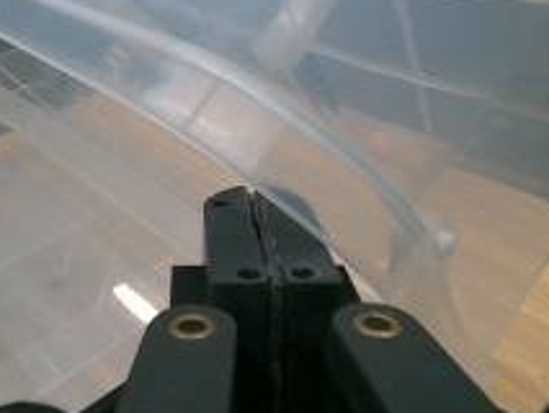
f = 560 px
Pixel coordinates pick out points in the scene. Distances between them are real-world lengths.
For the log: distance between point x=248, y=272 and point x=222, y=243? 0.009 m
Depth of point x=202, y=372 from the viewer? 0.062 m
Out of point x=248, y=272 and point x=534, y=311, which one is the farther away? point x=534, y=311
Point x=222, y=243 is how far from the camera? 0.091 m
